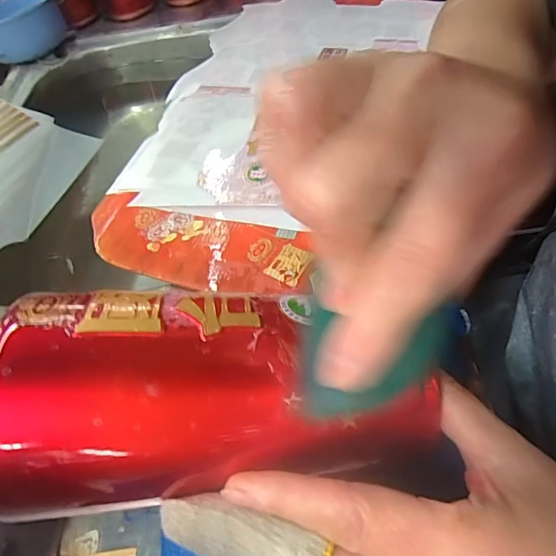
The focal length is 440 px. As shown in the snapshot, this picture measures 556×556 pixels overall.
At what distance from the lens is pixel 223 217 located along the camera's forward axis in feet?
1.197

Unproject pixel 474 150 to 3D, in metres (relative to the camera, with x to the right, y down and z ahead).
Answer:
(0.050, -0.033, 0.107)

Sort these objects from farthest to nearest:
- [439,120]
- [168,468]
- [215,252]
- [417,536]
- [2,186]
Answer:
1. [2,186]
2. [215,252]
3. [168,468]
4. [417,536]
5. [439,120]

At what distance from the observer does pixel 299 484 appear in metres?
0.161

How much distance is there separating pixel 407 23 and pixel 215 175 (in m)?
0.328

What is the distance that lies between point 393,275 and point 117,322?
0.344 feet

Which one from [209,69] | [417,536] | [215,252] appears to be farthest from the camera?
[209,69]

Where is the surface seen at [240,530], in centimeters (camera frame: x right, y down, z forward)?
(-1.2, 8.5, 16.1)

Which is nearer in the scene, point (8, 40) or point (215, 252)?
point (215, 252)

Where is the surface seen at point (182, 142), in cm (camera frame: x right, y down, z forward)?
(-8.9, -13.1, 42.6)

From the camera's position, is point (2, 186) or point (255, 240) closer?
point (255, 240)

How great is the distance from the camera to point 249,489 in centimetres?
16.2

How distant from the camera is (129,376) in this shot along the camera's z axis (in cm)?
17.8

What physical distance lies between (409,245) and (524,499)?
10.6 centimetres

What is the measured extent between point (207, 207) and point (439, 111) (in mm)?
279

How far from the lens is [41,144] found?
0.501 meters

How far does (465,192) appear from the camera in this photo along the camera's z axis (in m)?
0.108

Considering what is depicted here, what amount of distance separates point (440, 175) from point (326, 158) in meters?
0.030

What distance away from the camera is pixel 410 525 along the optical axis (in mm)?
144

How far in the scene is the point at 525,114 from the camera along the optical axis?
10.5 centimetres

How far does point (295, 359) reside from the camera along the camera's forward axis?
0.562 ft

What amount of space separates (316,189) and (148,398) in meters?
0.114

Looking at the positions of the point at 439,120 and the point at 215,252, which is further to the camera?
the point at 215,252
